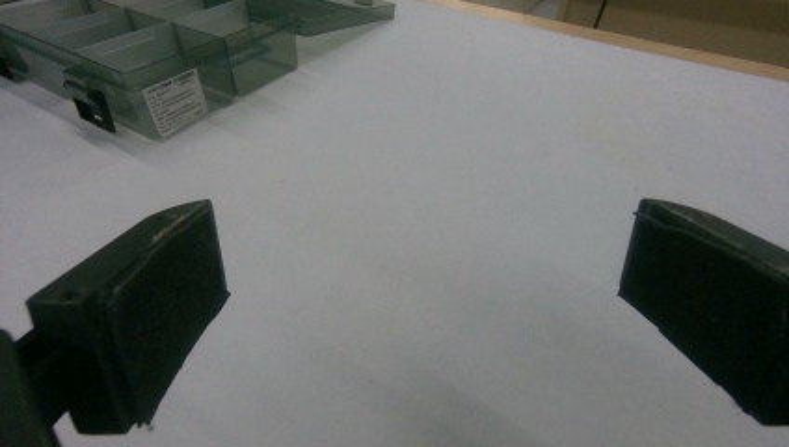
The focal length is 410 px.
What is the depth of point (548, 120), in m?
0.265
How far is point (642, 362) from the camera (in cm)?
14.6
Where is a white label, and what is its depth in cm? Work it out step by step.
Position in the image: (173, 97)
Edges: (150, 114), (202, 92)
Size in pixels = sqrt((202 - 150)**2 + (114 - 92)**2) = 56 px
Physical size ~ 3.3 cm
Distance = focal length * physical size / size in pixels = 410 * 3.3 / 56 = 24.2 cm
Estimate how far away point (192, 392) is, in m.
0.134
